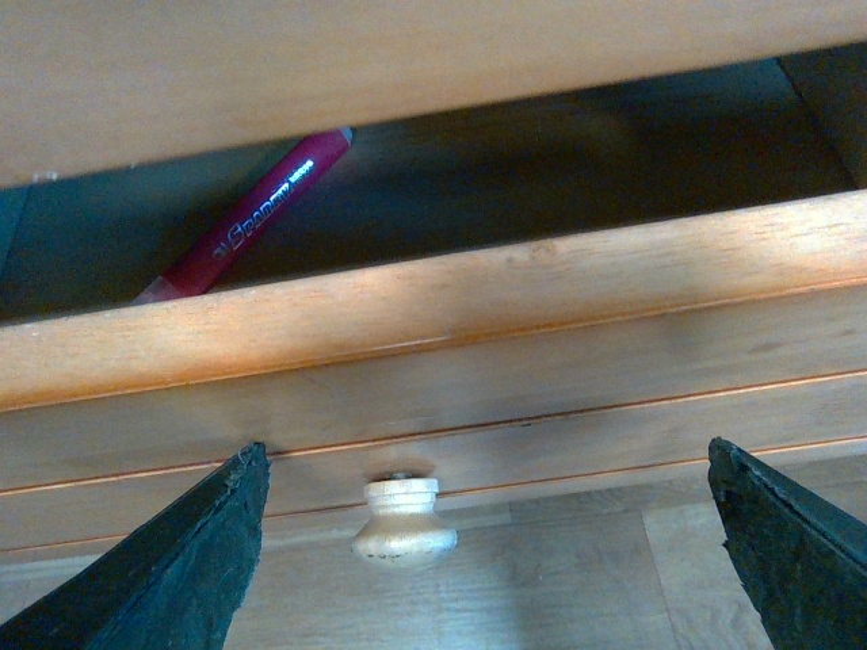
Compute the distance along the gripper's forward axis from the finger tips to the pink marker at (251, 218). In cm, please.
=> 13.1 centimetres
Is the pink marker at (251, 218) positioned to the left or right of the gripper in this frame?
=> left
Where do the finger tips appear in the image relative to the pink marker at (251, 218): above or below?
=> below
